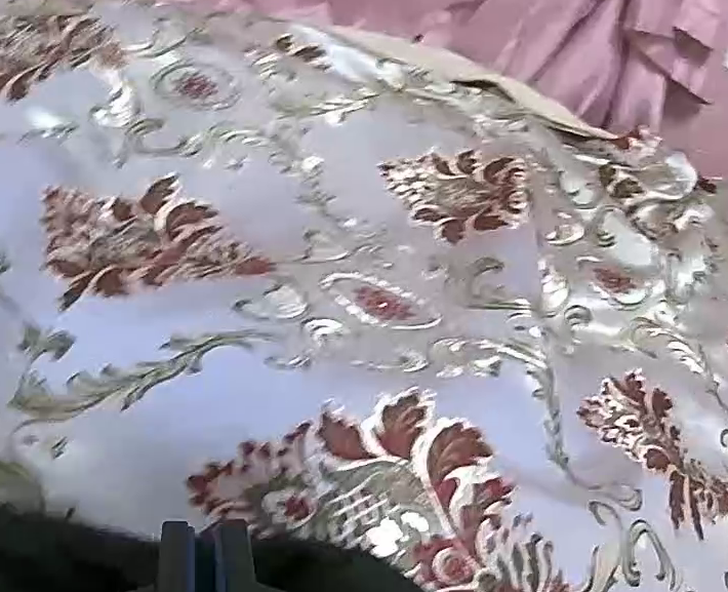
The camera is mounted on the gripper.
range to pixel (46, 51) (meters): 0.55
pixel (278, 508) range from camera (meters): 0.27
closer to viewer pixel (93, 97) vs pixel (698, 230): pixel (93, 97)
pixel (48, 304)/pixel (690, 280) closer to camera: pixel (48, 304)
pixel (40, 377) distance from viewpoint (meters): 0.33
